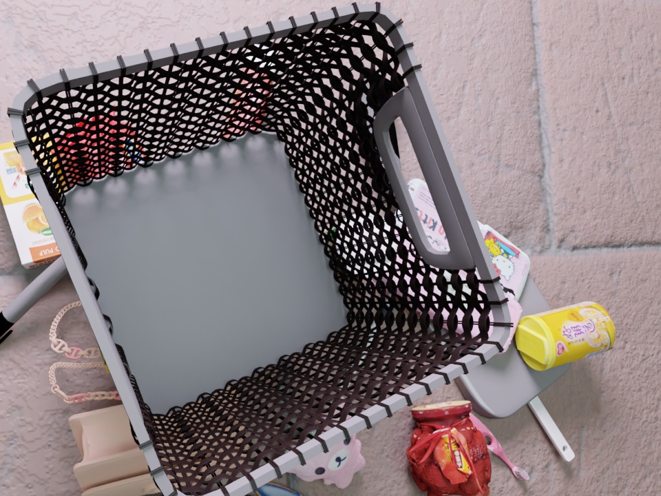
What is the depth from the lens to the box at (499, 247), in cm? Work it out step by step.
Edges: (408, 182), (515, 331)
Physical span across the line of sight: about 22.2 cm
Span in the image = sqrt((515 - 408)^2 + (331 - 182)^2) = 183 px
Focal length: about 630 px
Depth = focal length * physical span / span in the image = 630 * 22.2 / 183 = 76.4 cm
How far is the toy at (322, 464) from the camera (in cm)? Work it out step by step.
Edges: (297, 476), (360, 441)
Physical span across the line of sight: about 7.9 cm
Span in the image = sqrt((360 - 297)^2 + (476 - 441)^2) = 72 px
Depth = focal length * physical span / span in the image = 630 * 7.9 / 72 = 69.1 cm
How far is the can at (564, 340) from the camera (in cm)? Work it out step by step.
Edges: (516, 347), (613, 324)
Physical span across the line of sight: about 12.3 cm
Span in the image = sqrt((613 - 516)^2 + (347 - 324)^2) = 100 px
Depth = focal length * physical span / span in the image = 630 * 12.3 / 100 = 77.5 cm
